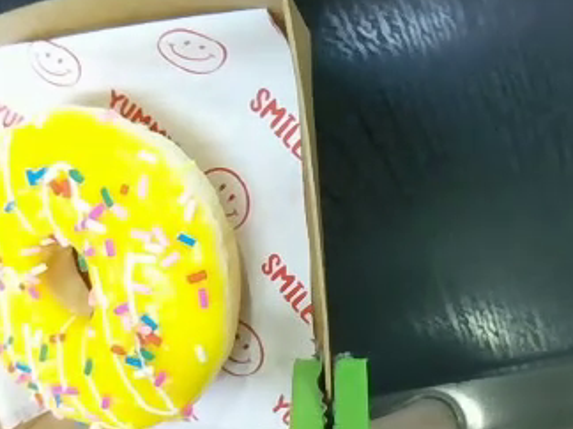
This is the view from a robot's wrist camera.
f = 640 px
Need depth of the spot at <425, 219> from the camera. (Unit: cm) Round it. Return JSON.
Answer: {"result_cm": 23}
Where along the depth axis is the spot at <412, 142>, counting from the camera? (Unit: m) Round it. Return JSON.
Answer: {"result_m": 0.23}
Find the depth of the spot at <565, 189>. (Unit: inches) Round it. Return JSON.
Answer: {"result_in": 9}
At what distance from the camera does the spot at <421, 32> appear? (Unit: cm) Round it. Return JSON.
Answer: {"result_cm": 21}
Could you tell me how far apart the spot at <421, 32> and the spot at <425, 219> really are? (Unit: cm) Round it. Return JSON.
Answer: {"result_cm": 7}
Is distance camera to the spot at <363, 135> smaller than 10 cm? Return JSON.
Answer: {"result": false}
